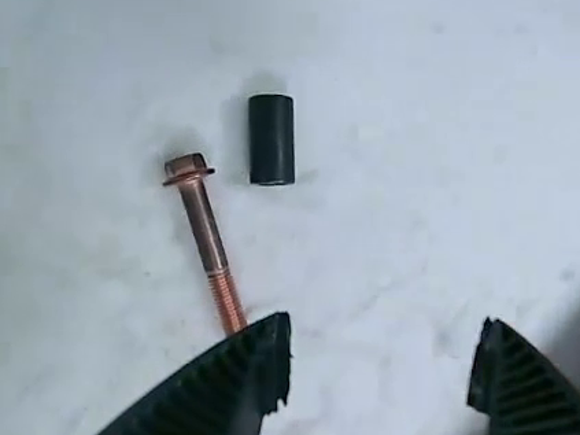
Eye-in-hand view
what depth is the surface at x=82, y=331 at 24.0 centimeters
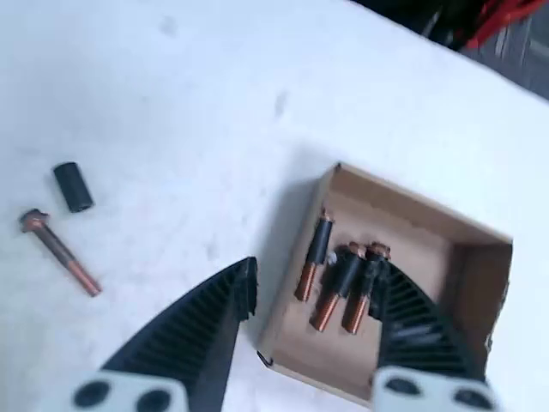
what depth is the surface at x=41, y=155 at 29.1 centimeters
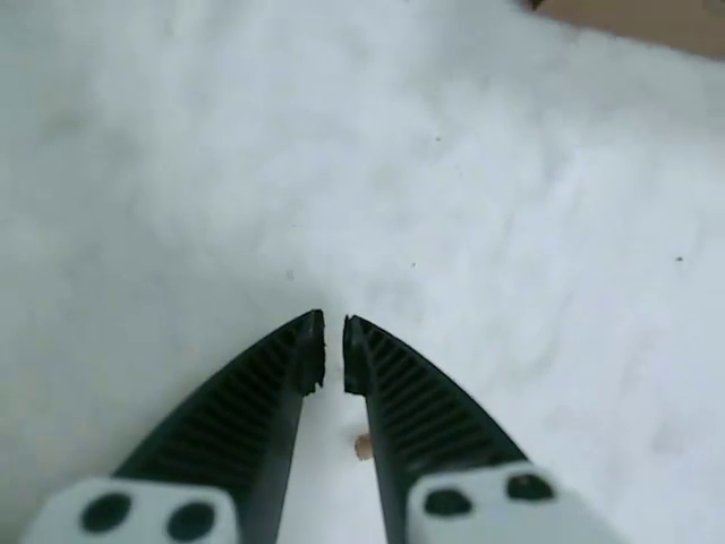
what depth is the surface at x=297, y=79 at 13.3 centimeters
